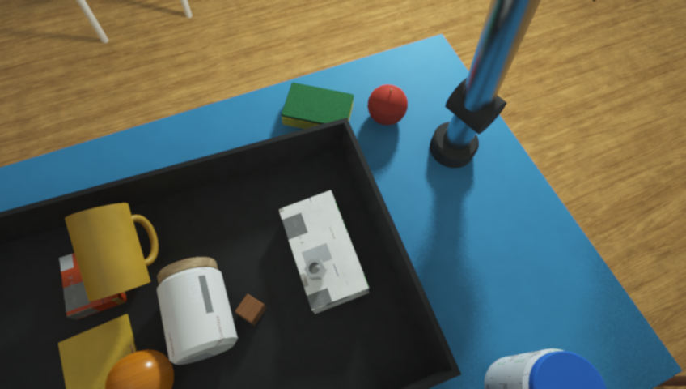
What distance is the mug near (110, 250) from the camera at?
20.0 in.
Say how much deeper the sponge near (315, 106) sits than the box near (328, 245).
4.9 in.
Report the depth value at the jar near (195, 310).
20.0 in.
